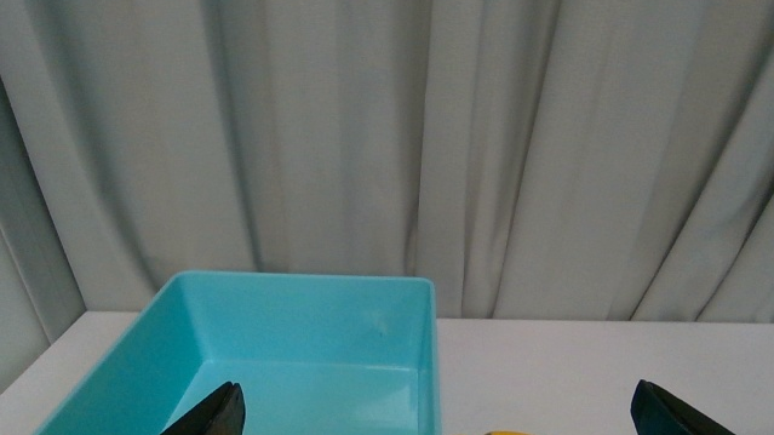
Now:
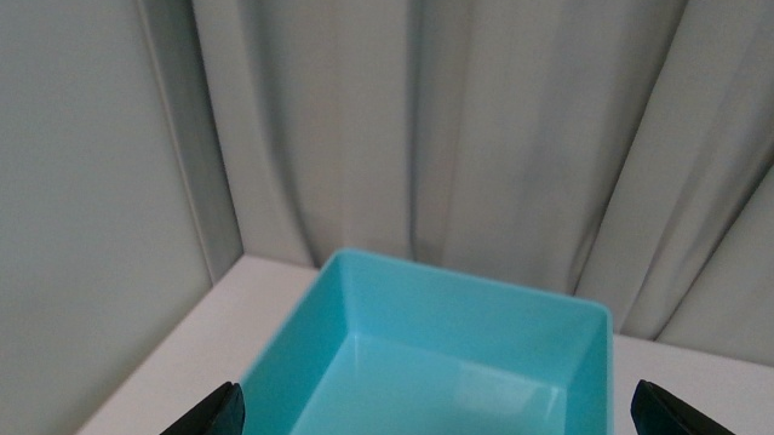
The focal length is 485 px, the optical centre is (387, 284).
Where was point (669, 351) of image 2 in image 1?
[502, 324]
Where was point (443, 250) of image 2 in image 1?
[287, 267]
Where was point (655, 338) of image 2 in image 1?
[491, 316]
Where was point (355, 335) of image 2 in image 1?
[210, 360]
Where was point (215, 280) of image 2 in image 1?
[52, 339]
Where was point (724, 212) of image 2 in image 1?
[510, 192]
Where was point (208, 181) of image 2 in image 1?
[32, 231]
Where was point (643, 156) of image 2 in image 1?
[432, 150]
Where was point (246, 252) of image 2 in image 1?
[89, 309]
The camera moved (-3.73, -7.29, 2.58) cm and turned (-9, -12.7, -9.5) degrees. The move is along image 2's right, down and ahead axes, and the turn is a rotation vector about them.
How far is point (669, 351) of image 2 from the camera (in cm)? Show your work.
Same point in image 1: (502, 324)
Lens distortion: small
Corrected for the turn = (502, 324) rotated by (9, 12.7, 9.5) degrees = (620, 277)
Shift in y = 277 − 351 = -74 px
Pixels from centre = 277 − 284 = -7 px
Depth = (focal length × move down − pixels from centre × move ahead) ÷ shift = (485 × (-7.29) − (-7) × 2.58) ÷ (-74) = (-3535.65 − (-18.06)) ÷ (-74) = -3517.59 ÷ (-74) = 47.5 cm
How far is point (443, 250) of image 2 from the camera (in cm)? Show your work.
Same point in image 1: (287, 267)
Lens distortion: small
Corrected for the turn = (287, 267) rotated by (9, 12.7, 9.5) degrees = (405, 183)
Shift in y = 183 − 250 = -67 px
Pixels from centre = 183 − 284 = -101 px
Depth = (focal length × move down − pixels from centre × move ahead) ÷ shift = (485 × (-7.29) − (-101) × 2.58) ÷ (-67) = (-3535.65 − (-260.58)) ÷ (-67) = -3275.07 ÷ (-67) = 48.9 cm
